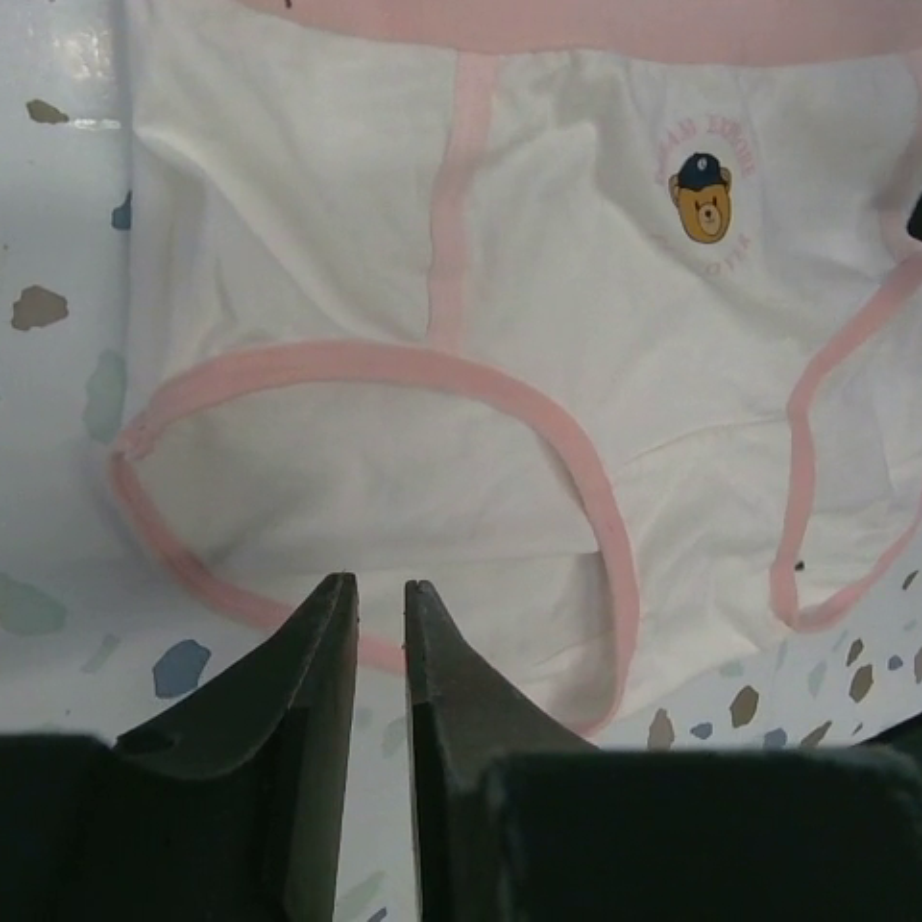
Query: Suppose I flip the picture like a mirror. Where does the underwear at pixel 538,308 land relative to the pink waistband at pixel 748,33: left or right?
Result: right
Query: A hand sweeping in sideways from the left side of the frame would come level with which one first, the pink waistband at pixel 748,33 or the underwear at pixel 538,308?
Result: the underwear
